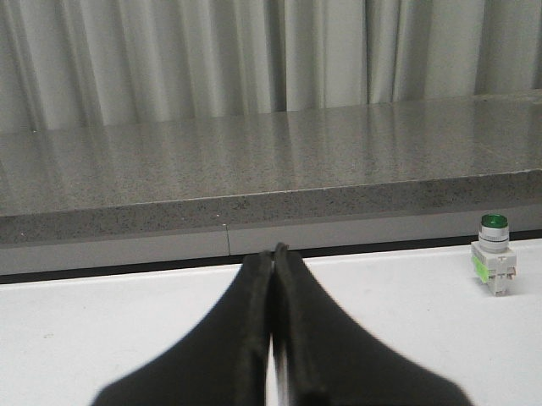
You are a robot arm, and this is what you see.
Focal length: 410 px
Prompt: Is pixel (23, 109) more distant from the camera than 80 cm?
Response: Yes

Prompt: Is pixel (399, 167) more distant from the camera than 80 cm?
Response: No

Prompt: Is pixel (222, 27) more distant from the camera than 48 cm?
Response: Yes

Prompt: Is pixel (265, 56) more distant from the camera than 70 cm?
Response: Yes

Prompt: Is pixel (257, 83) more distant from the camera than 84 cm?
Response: Yes

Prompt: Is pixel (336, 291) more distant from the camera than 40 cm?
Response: Yes

